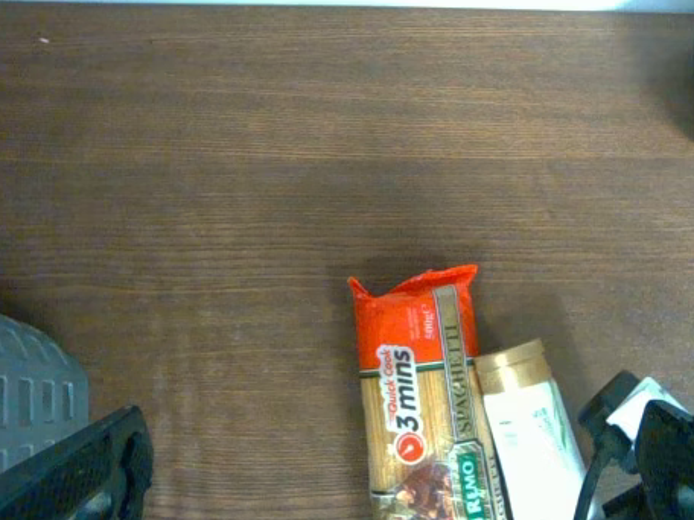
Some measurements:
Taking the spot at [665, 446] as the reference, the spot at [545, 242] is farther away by 30.0 centimetres.
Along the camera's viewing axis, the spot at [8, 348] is 27.1 centimetres out.
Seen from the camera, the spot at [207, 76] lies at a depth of 42.4 centimetres.
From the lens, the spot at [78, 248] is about 39.0 centimetres away.
